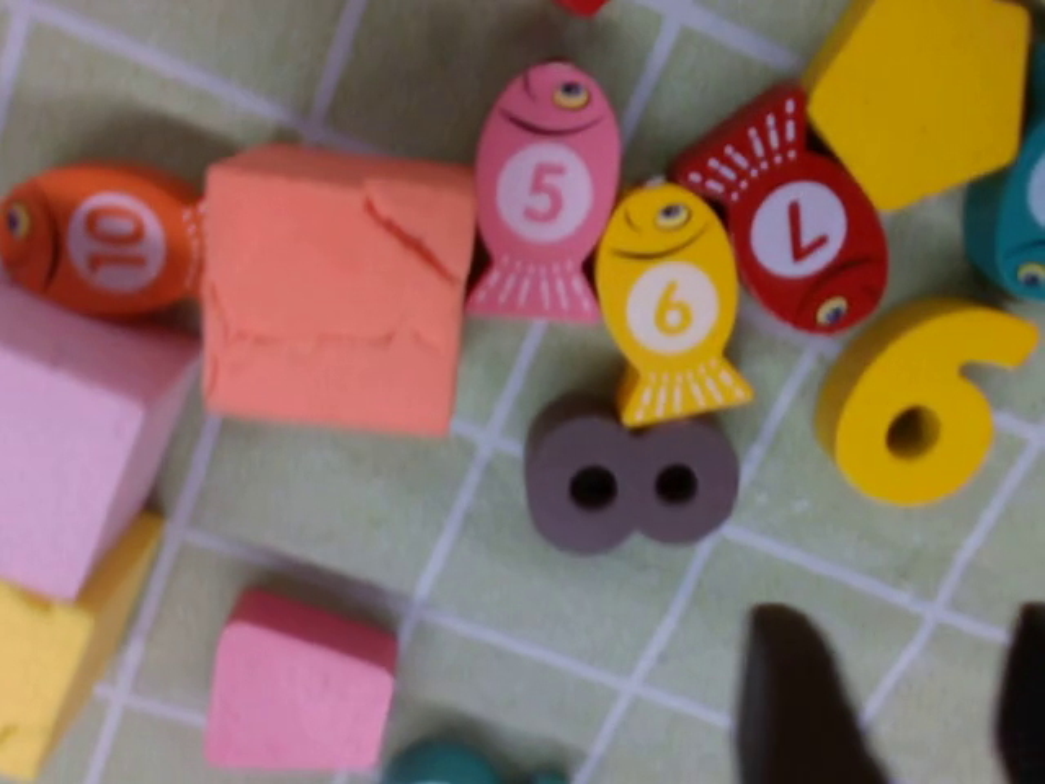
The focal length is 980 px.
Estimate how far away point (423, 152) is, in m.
0.17
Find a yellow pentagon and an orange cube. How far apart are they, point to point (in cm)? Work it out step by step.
Yellow pentagon: pixel (923, 90), depth ≈ 15.8 cm
Orange cube: pixel (329, 286), depth ≈ 14.1 cm
Gap in the image plane ≈ 9.7 cm
Depth gap = 15.8 - 14.1 = 1.7 cm
Total distance = √(gap in the image plane² + depth gap²) = √(9.7² + 1.7²) = 9.8 cm
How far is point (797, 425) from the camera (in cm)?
18.9
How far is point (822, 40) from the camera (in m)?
0.16
